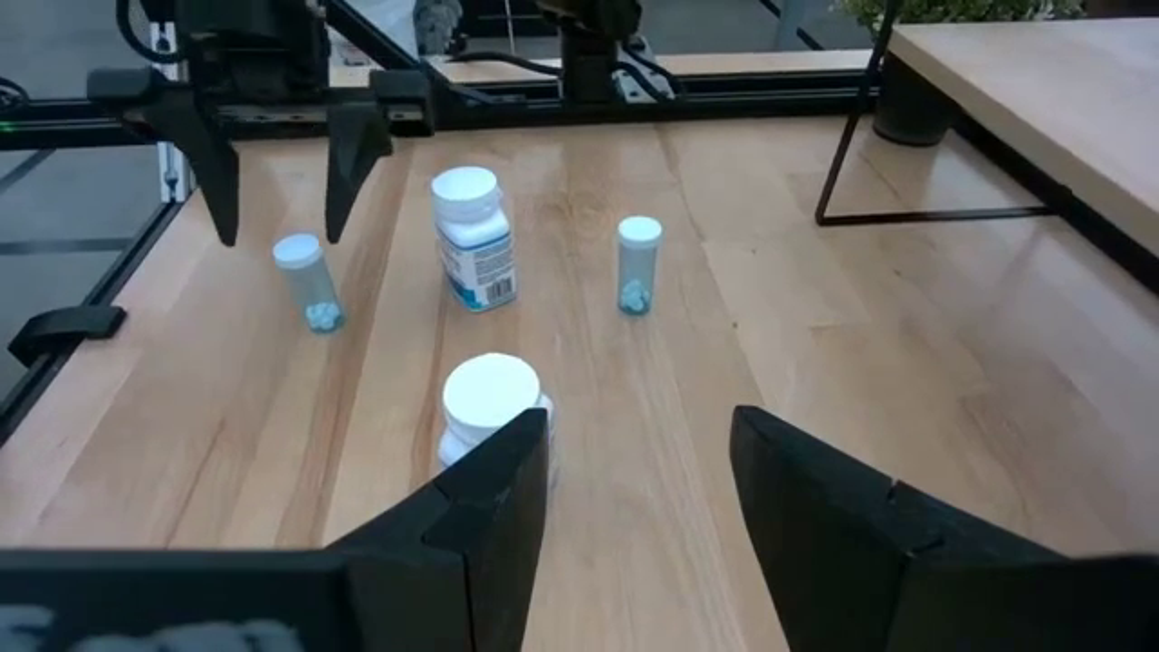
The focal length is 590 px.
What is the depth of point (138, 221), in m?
0.482
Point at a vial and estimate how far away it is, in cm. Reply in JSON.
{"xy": [299, 259], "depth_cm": 33.9}
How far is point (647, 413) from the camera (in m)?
0.331
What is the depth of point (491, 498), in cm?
6.9
